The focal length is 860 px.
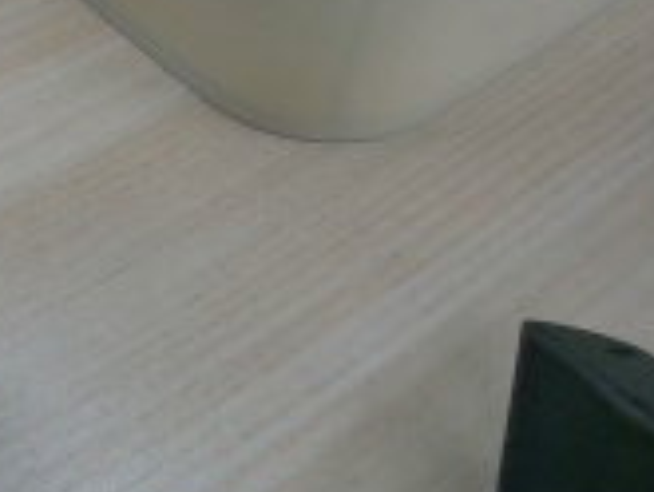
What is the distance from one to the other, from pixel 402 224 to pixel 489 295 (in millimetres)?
16

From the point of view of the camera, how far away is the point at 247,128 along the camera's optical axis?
0.138 metres

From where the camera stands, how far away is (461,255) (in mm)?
132

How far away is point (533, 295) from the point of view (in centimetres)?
13.1

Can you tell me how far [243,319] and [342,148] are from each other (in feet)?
0.115

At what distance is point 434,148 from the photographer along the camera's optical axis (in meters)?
0.143

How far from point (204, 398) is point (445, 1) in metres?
0.061

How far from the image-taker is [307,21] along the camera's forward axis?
11.9 centimetres

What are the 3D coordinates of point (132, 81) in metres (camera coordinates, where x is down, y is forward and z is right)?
(-0.027, 0.140, -0.032)

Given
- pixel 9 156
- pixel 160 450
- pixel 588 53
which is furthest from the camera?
pixel 588 53

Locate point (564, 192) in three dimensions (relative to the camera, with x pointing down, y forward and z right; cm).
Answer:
(-0.8, 14.3, 3.5)

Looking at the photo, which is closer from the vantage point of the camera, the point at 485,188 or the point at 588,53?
the point at 485,188

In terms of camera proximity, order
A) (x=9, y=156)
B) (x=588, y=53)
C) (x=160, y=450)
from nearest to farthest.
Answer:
(x=160, y=450)
(x=9, y=156)
(x=588, y=53)

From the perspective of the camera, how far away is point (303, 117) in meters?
0.134

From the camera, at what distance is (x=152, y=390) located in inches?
4.35

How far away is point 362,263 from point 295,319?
0.014 metres

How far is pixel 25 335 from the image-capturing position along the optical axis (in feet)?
0.365

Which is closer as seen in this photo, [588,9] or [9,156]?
[9,156]

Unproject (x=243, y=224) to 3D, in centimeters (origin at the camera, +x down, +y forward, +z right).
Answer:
(-0.3, 12.8, -1.3)

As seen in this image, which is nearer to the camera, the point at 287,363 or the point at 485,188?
the point at 287,363

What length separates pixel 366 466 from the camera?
0.111 metres

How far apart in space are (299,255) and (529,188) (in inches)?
1.52

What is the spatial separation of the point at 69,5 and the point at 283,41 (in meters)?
0.047
